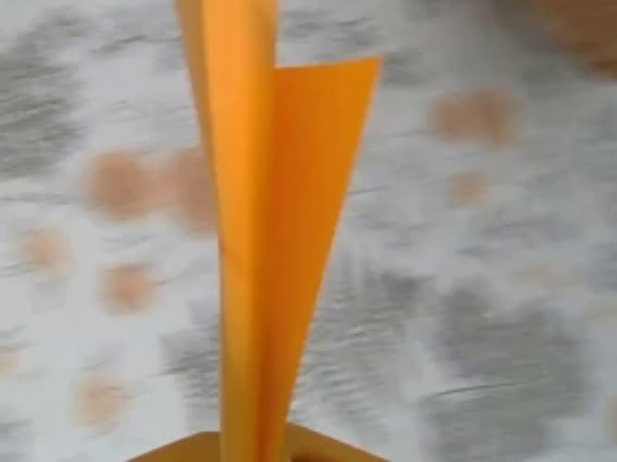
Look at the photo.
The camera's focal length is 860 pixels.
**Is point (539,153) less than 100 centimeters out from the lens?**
yes

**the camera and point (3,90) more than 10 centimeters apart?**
yes

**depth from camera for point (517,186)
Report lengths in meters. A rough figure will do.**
About 0.51 meters.

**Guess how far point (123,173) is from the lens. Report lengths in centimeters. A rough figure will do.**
Roughly 33 centimeters from the viewpoint.

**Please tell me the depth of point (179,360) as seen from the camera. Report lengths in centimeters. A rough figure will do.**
About 34 centimeters.

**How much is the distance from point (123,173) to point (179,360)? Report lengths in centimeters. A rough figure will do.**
Looks like 8 centimeters.

